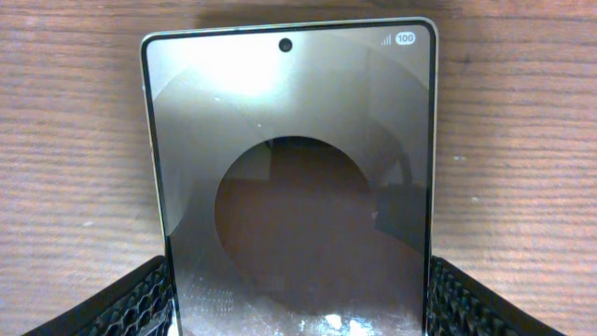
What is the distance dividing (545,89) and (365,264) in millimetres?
94

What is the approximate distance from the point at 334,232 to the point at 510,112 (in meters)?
0.08

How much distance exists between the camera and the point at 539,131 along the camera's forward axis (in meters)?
0.11

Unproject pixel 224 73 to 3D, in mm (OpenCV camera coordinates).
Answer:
(-21, -26, 82)

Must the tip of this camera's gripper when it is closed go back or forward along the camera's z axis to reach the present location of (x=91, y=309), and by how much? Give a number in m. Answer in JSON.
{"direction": "back", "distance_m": 0.033}

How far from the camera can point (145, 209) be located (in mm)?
116

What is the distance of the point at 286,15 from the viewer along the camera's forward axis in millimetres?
106

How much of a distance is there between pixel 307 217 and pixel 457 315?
4.8 centimetres

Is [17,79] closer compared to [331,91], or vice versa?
[331,91]

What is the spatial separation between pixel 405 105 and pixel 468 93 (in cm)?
4.3

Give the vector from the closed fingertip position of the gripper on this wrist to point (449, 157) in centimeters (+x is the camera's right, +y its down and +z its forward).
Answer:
(5.7, -3.8, 1.9)

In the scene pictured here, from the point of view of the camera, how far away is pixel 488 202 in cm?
11.8

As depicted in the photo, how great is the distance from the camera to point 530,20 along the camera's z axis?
0.352 feet

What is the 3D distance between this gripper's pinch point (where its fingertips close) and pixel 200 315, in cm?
3.4

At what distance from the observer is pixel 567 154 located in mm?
115

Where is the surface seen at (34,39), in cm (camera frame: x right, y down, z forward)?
(-9.4, -4.5, 10.5)

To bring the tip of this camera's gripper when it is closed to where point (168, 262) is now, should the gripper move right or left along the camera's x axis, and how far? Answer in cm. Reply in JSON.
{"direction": "left", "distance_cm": 4.0}

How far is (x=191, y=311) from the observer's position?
0.314 ft

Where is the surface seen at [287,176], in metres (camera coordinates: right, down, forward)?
(-0.004, 0.002, 0.089)

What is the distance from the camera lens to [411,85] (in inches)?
3.29

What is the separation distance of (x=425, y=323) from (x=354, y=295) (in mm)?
26

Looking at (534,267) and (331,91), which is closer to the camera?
(331,91)

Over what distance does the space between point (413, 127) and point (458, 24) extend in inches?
1.99

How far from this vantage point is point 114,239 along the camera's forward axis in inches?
4.64

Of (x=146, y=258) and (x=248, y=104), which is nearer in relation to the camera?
(x=248, y=104)
